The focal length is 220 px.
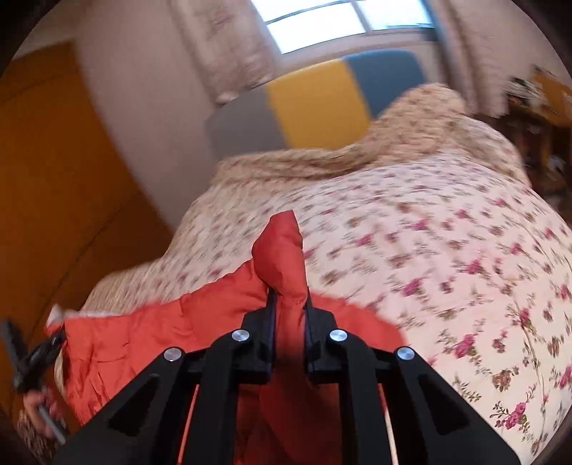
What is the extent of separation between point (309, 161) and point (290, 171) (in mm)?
99

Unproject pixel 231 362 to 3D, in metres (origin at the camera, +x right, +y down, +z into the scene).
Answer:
(-0.017, 0.039, 0.061)

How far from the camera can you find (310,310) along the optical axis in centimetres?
9.4

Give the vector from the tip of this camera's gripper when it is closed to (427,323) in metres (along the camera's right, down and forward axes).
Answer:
(0.163, 0.060, 0.073)

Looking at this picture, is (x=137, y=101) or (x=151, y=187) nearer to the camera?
(x=137, y=101)

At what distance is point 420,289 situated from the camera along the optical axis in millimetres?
238

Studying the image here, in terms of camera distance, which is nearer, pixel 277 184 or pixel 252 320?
pixel 252 320

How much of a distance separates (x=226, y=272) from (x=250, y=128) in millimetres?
756

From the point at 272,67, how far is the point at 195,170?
0.876 meters

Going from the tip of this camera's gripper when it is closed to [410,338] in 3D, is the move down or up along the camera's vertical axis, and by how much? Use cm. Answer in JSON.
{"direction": "down", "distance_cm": 7.5}

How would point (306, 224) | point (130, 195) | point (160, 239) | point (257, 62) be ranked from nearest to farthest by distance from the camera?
point (306, 224) → point (257, 62) → point (130, 195) → point (160, 239)

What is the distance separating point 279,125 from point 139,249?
1339 mm

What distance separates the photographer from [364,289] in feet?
0.921

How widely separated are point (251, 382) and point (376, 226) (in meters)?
0.339

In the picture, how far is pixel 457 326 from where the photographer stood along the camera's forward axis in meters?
0.179

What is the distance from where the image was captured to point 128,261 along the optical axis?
4.234 ft

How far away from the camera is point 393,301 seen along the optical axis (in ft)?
0.809

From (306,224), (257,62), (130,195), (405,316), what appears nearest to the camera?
(405,316)

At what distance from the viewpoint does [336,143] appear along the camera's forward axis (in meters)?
0.865

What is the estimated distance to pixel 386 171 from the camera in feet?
1.915

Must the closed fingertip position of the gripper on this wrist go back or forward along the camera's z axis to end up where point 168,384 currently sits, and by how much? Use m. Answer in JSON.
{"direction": "back", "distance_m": 0.080}

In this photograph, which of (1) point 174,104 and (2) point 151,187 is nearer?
(1) point 174,104

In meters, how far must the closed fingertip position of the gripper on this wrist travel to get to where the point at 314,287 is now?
0.201

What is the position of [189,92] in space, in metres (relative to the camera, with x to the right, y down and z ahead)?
(-0.599, -0.914, 1.043)

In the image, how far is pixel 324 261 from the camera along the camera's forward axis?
0.349 m

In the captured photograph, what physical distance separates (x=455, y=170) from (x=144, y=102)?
69.07 inches

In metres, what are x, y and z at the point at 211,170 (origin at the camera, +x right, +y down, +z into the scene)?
(-0.512, -0.479, 1.401)
